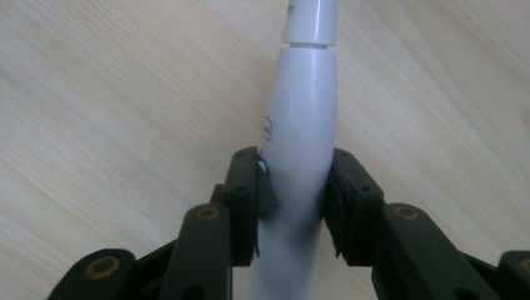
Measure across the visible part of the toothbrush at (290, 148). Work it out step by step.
True size ≈ 2.3 cm
Edges: (262, 145), (332, 154)
Size in the image = √((332 - 262)² + (154 - 145)²) = 71 px
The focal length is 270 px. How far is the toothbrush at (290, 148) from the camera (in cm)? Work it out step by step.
Distance from the camera = focal length · true size / size in the image = 270 · 2.3 / 71 = 8.7 cm
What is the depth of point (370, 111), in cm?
13.6
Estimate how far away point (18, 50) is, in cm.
12.4
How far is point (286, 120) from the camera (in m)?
0.084
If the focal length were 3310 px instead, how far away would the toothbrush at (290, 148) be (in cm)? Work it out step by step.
Distance from the camera = focal length · true size / size in the image = 3310 · 2.3 / 71 = 107.2 cm
